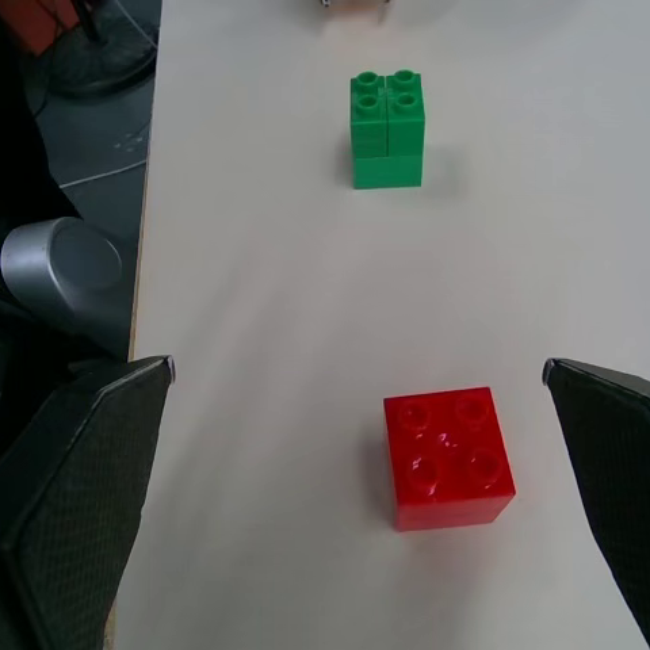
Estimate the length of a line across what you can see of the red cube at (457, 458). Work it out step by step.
True size ≈ 3.0 cm
Edges: (392, 465), (505, 453)
Size in pixels = √((505 - 392)² + (465 - 453)²) = 114 px
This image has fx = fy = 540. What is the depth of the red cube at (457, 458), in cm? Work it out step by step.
Distance from the camera = focal length × true size / size in pixels = 540 × 3.0 / 114 = 14.2 cm
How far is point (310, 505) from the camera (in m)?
0.18
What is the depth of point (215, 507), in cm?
18.1
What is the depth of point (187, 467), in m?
0.19
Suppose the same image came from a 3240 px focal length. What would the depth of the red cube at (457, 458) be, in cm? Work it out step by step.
Distance from the camera = focal length × true size / size in pixels = 3240 × 3.0 / 114 = 85.3 cm
